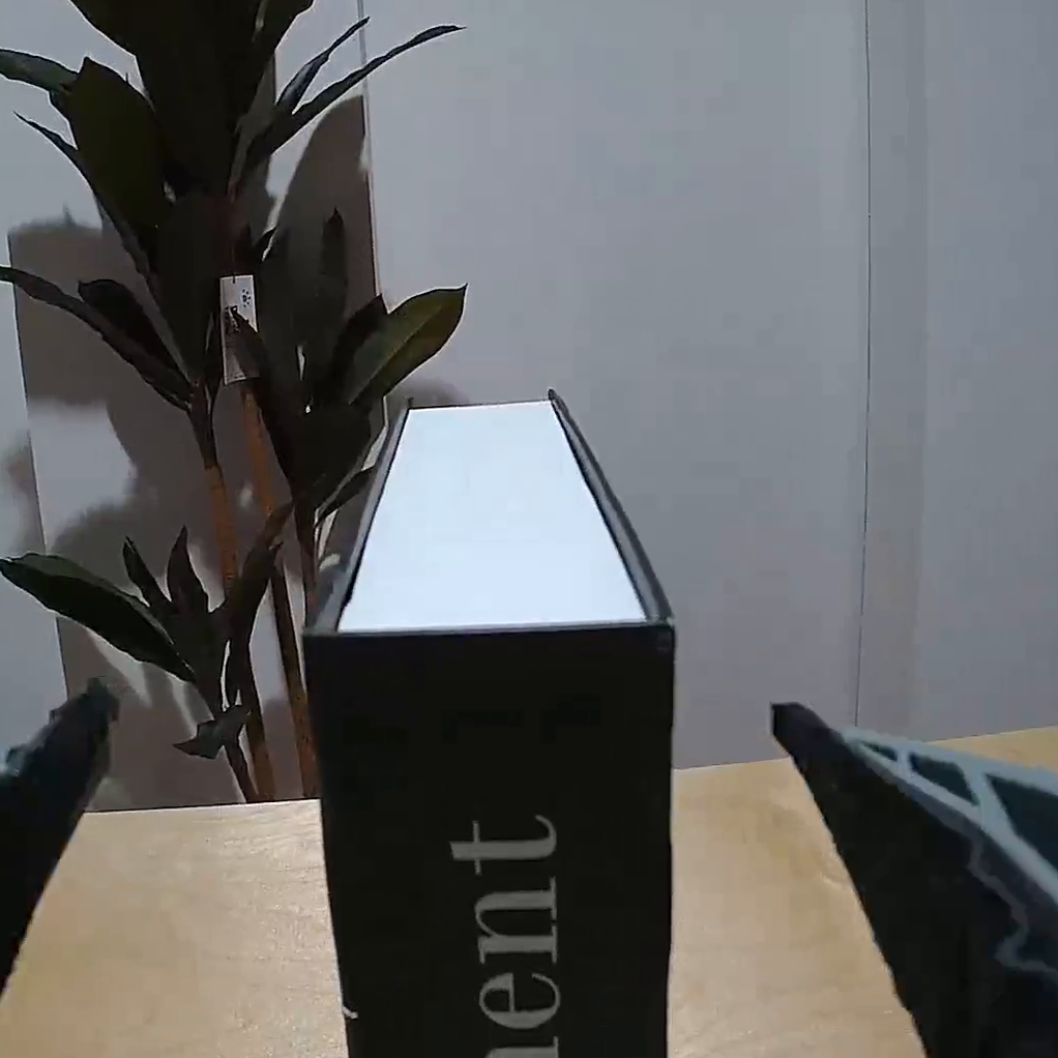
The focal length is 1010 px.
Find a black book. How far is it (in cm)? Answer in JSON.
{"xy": [495, 636], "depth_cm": 10.4}
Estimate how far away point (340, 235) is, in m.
1.294
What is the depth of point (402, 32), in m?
1.495
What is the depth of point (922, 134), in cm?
140.6
